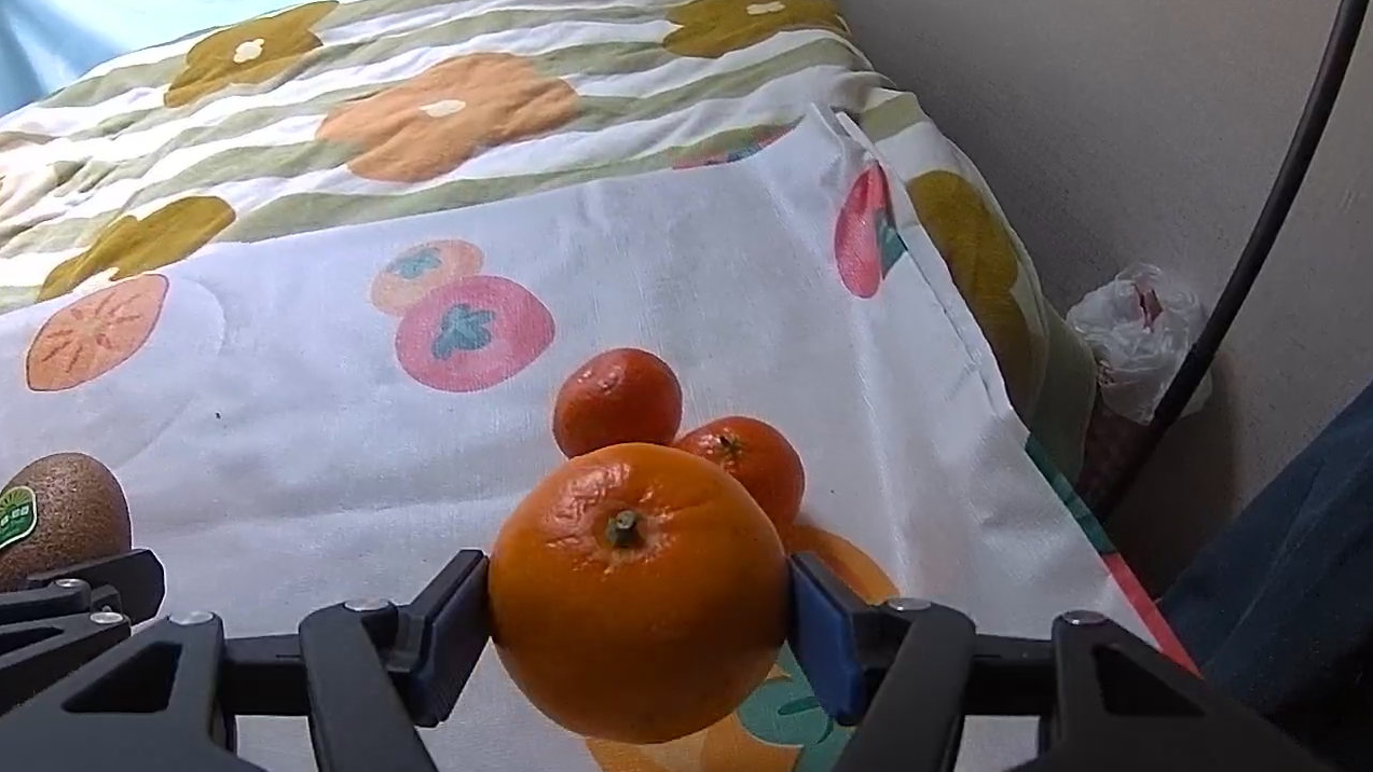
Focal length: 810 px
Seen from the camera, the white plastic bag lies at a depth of 64 centimetres.
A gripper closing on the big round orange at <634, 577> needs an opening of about 5 centimetres.
